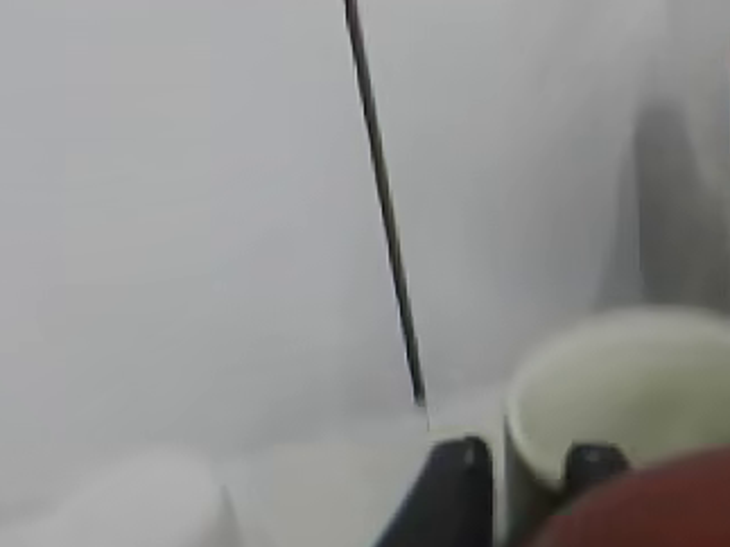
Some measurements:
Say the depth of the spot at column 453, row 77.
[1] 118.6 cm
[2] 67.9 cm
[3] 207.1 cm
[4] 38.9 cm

4

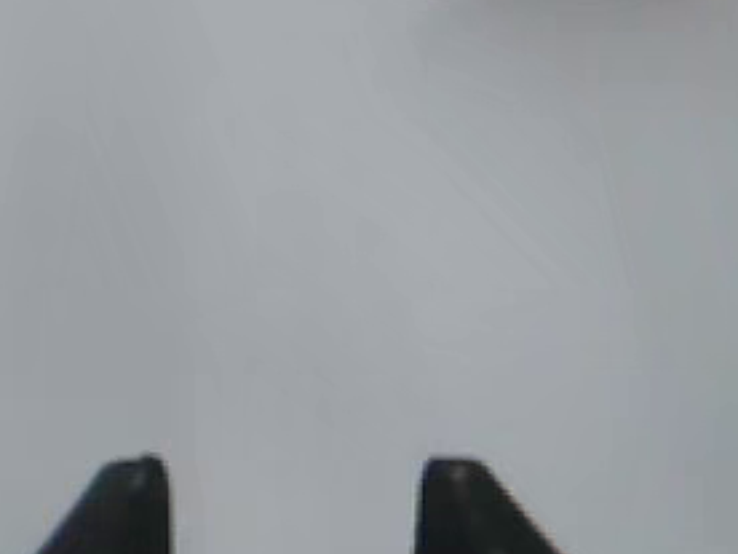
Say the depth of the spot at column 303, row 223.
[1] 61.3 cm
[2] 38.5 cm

2

